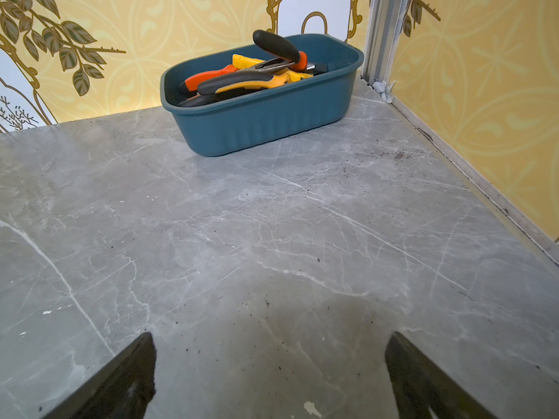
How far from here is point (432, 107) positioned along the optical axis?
0.35m

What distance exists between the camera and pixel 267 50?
0.30 meters

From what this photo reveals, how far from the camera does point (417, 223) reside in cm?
21.4

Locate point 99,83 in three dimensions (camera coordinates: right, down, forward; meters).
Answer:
(-0.326, -0.212, 0.406)

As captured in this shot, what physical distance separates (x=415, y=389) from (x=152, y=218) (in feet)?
0.79

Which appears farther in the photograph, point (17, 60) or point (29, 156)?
point (17, 60)

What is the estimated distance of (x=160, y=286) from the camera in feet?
0.61

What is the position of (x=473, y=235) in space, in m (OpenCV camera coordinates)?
(0.158, 0.020, 0.204)

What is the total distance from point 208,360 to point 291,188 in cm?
16.3

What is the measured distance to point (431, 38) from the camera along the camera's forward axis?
0.34 meters

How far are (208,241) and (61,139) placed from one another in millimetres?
355

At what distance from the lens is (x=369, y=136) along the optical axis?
31.0 cm

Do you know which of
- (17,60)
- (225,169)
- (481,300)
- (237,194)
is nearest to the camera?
(481,300)

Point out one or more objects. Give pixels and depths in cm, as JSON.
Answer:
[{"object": "pliers", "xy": [241, 81], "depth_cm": 27.4}, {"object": "storage box", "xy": [267, 116], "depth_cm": 27.4}]

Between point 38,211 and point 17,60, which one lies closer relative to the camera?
point 38,211

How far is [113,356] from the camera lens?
6.11 inches

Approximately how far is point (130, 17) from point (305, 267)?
44.6cm

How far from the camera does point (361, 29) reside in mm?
425
